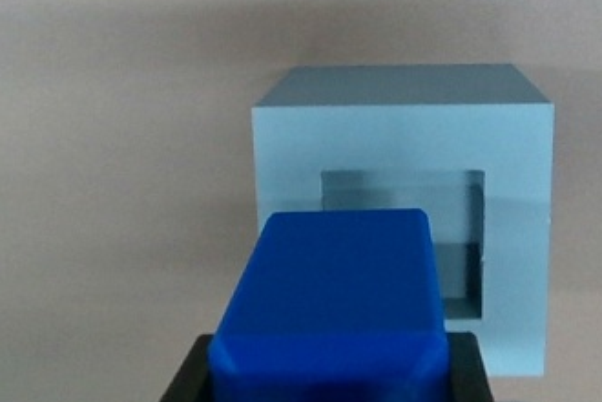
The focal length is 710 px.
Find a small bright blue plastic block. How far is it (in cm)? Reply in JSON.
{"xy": [331, 359], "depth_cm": 13.2}
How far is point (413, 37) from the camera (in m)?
0.282
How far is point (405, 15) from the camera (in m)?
0.281
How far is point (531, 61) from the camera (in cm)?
28.4
